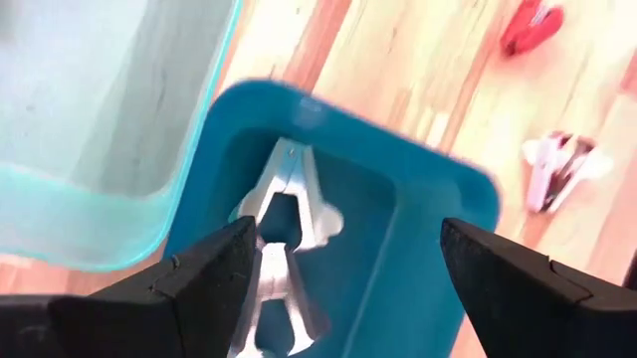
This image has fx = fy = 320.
The silver stapler remover near <309, 221> closer than 30 mm to the fingertips?
Answer:
No
How far ahead of your fingertips is the teal bin near <438, 189>, counting only the way the gripper faces, in mm?
Answer:
61 mm
Tell me the sideways offset of the teal bin near <438, 189> relative to the end effector. [mm]
Answer:
Right 52 mm
